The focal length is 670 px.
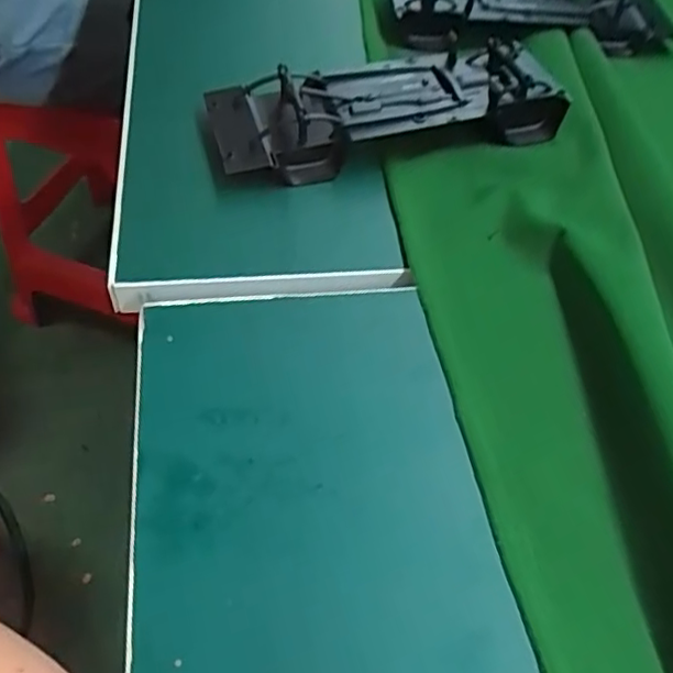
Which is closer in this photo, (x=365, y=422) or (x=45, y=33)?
(x=365, y=422)

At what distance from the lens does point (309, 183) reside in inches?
14.27

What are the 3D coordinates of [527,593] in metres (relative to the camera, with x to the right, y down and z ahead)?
(0.065, 0.088, 0.231)

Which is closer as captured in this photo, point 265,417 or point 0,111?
point 265,417

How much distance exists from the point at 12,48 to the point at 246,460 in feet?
2.26

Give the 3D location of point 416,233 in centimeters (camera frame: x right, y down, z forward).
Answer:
(3.9, -5.1, 33.1)

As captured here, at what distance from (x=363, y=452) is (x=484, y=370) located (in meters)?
0.07

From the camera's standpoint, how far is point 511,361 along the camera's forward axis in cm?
29.2

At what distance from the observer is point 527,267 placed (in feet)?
1.05

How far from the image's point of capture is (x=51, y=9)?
0.70 meters

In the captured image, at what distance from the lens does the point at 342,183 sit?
0.36m

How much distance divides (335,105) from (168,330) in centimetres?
16.0

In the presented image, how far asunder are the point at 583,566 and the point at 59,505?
3.048 feet

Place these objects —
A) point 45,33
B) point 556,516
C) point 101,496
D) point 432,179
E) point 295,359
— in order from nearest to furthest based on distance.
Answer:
point 556,516 < point 295,359 < point 432,179 < point 45,33 < point 101,496

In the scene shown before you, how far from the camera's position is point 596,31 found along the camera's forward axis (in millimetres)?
446

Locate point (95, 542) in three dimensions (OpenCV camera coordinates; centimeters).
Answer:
(-35.2, 30.1, 98.3)

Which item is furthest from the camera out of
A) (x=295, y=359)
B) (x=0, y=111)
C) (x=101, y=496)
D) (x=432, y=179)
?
(x=101, y=496)

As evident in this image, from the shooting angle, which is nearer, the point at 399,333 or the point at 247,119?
the point at 399,333

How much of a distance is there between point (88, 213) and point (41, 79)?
44.9cm

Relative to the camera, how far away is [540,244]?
325 millimetres

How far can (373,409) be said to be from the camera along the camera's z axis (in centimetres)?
27.0

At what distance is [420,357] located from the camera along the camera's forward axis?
0.28m

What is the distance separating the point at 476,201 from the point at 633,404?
14.2 cm
